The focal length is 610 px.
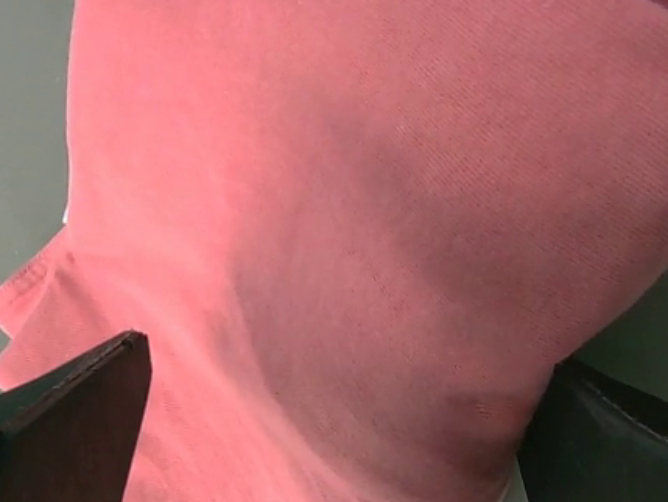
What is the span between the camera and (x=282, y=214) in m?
0.163

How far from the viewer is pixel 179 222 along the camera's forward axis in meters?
0.196

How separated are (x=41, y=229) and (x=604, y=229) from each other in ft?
0.926

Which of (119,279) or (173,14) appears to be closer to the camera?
(173,14)

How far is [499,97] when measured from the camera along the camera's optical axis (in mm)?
117

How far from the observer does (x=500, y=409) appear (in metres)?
0.127

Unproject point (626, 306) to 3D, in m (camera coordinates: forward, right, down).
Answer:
(0.116, 0.055, 0.011)

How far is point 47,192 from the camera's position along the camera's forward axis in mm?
298

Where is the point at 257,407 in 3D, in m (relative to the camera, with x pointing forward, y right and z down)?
(0.177, -0.022, 0.046)

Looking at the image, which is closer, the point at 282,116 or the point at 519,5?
the point at 519,5

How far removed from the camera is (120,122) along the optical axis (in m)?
0.208

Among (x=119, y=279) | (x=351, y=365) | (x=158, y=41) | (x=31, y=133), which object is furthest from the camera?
(x=31, y=133)

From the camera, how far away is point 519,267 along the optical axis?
0.383ft

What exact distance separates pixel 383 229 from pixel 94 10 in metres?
0.139

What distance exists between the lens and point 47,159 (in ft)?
0.962

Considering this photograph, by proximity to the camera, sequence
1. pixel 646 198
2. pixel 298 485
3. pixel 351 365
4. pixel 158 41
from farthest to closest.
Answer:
1. pixel 158 41
2. pixel 298 485
3. pixel 351 365
4. pixel 646 198

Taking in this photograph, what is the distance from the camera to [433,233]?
127 mm

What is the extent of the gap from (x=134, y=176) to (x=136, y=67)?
36mm

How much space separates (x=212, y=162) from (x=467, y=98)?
0.286 ft

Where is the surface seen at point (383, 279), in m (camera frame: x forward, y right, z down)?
(0.138, 0.011, 0.007)

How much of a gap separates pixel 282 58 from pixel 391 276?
0.207 ft

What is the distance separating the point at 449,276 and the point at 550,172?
1.14 inches

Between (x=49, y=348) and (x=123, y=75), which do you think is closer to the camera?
(x=123, y=75)
